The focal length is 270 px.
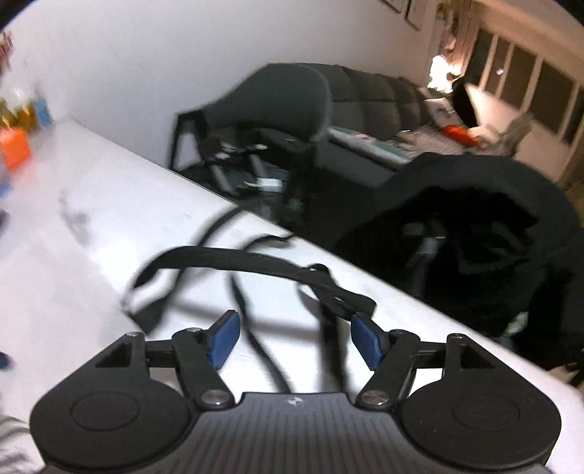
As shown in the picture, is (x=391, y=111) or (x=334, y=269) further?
(x=391, y=111)

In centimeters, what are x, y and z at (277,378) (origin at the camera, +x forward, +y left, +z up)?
(14.5, 0.9, -7.2)

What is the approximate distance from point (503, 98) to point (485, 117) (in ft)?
1.57

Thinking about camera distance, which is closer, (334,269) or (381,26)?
(334,269)

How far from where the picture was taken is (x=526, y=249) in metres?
0.38

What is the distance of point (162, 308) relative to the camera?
6.52 inches

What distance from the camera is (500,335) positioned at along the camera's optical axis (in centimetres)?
47.2

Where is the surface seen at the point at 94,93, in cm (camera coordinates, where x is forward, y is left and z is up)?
(50.7, 55.8, 44.6)

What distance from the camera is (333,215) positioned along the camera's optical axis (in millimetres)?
900

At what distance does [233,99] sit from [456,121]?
2.60 metres

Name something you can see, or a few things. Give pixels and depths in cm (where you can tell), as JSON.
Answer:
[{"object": "black backpack", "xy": [475, 226], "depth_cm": 39.8}, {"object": "looped black handles", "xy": [226, 257]}]

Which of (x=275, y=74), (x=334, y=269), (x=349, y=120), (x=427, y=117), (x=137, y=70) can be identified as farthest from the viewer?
(x=427, y=117)

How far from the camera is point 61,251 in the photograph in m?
0.18

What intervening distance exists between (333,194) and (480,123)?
3318mm

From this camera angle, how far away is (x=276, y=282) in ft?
0.65

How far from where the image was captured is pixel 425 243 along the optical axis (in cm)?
43.2

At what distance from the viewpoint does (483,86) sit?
2.77m

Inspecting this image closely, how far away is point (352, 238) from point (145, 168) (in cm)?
42.2
